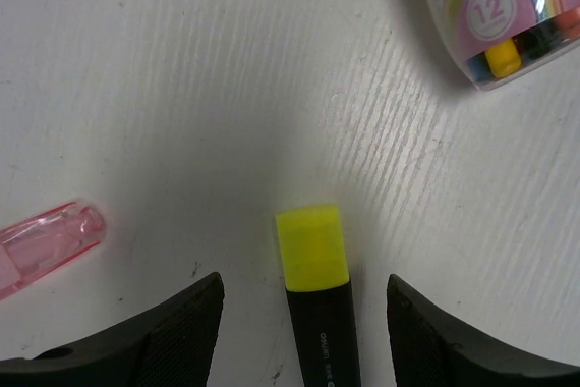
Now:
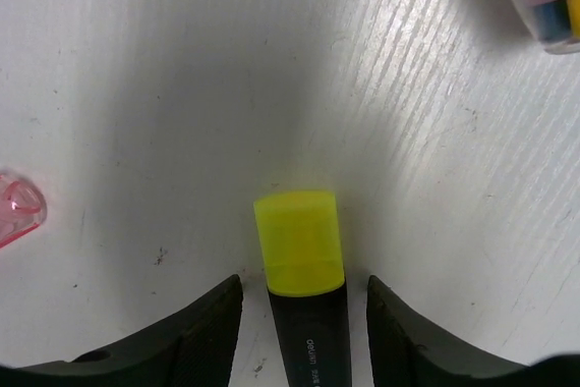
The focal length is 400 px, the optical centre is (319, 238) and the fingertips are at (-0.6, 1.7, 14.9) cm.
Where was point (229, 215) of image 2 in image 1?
[253, 231]
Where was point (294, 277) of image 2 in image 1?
[307, 274]
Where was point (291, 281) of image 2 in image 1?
[305, 278]
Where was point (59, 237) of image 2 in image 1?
[113, 255]
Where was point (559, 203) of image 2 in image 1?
[516, 210]
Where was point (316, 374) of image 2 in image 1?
[329, 369]
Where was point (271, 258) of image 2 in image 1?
[288, 259]
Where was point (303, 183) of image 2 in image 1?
[313, 201]
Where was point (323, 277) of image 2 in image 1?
[331, 274]
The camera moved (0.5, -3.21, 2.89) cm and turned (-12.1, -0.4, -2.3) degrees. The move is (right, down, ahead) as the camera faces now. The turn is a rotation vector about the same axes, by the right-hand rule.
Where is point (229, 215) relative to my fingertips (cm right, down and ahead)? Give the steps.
Match in image 1: (253, 231)
Lens distortion: small
Without the rotation = (253, 231) rotated by (12.1, 0.4, 2.3) degrees = (256, 142)
Disparity in y = 142 - 215 = -73 px
Pixels from centre = 142 - 238 = -96 px
Depth = (focal length * move down - pixels from centre * move ahead) / disparity = (400 * (-3.21) - (-96) * 2.89) / (-73) = (-1284 - (-277.44)) / (-73) = -1006.56 / (-73) = 13.8 cm
Right of the camera = (x - centre x) * depth / focal length = (229 - 319) * 13.8 / 400 = -3.1 cm
Down from the camera = (y - centre y) * depth / focal length = (215 - 238) * 13.8 / 400 = -0.8 cm
Offset = (right, down, depth) - fingertips = (-3.1, -0.8, 13.8) - (-0.6, 1.7, 14.9) = (-2.5, -2.5, -1.1) cm
If I closed now, would that point be between the fingertips? no
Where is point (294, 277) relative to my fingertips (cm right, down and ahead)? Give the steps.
Match in image 1: (307, 274)
Lens distortion: small
Without the rotation = (307, 274) rotated by (12.1, 0.4, 2.3) degrees = (310, 189)
Disparity in y = 189 - 277 = -88 px
Pixels from centre = 189 - 238 = -49 px
Depth = (focal length * move down - pixels from centre * move ahead) / disparity = (400 * (-3.21) - (-49) * 2.89) / (-88) = (-1284 - (-141.61)) / (-88) = -1142.39 / (-88) = 13.0 cm
Right of the camera = (x - centre x) * depth / focal length = (294 - 319) * 13.0 / 400 = -0.8 cm
Down from the camera = (y - centre y) * depth / focal length = (277 - 238) * 13.0 / 400 = 1.3 cm
Offset = (right, down, depth) - fingertips = (-0.8, 1.3, 13.0) - (-0.6, 1.7, 14.9) = (-0.2, -0.4, -1.9) cm
If I closed now, would that point be between the fingertips? maybe
